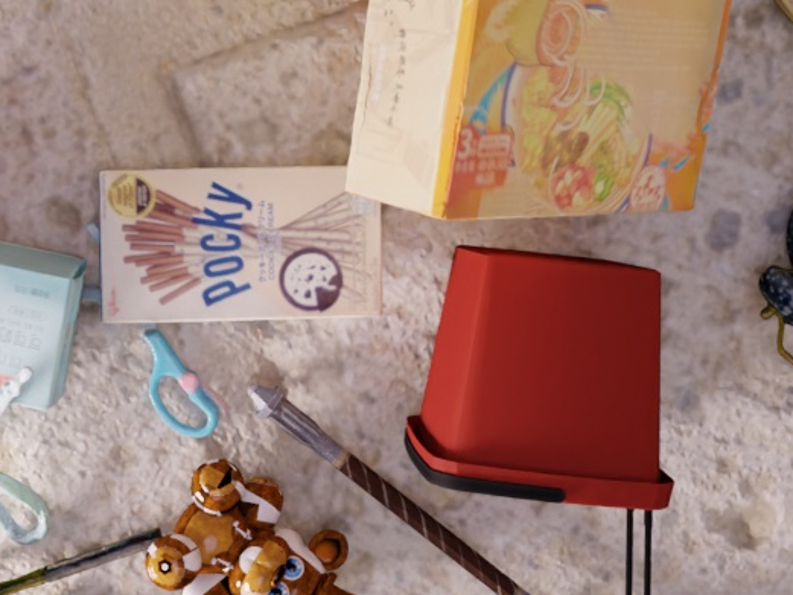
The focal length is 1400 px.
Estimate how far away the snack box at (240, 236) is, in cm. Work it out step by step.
Edges: (100, 246), (381, 243)
Physical size ≈ 15.0 cm
Size in pixels = √((381 - 100)² + (246 - 243)²) = 281 px
Depth = focal length · physical size / size in pixels = 1400 · 15.0 / 281 = 74.7 cm
